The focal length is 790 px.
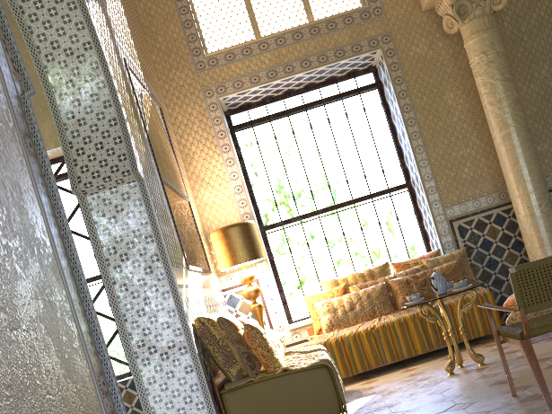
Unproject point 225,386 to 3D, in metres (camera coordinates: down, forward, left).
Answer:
(1.93, 8.43, 0.54)

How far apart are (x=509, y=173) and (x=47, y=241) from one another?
940 cm

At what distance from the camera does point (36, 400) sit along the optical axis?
3411 millimetres

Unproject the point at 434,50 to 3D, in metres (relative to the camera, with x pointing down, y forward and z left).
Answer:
(-2.56, 13.41, -2.63)

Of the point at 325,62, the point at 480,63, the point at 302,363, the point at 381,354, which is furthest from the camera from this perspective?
the point at 325,62

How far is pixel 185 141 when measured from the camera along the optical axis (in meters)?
13.4

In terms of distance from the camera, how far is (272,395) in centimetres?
835

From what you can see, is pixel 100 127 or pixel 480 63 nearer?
pixel 100 127

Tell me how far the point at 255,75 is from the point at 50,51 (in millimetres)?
5556

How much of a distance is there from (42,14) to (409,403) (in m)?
5.51

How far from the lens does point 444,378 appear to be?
947 cm

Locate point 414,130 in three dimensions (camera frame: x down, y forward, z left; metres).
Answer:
(-1.25, 13.28, -2.28)

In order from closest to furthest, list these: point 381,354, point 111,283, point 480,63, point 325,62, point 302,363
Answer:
1. point 111,283
2. point 302,363
3. point 381,354
4. point 480,63
5. point 325,62

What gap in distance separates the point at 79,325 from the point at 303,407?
4.41 meters

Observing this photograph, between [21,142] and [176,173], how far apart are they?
7.13m

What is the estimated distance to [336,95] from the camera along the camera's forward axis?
14.4 m

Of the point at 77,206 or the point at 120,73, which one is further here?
the point at 77,206

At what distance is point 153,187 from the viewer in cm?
901

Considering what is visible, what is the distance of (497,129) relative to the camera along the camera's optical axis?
12424mm

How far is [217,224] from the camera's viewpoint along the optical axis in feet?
43.4

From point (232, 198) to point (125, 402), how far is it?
381 centimetres

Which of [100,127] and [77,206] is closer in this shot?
[100,127]

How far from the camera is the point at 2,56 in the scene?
469 cm
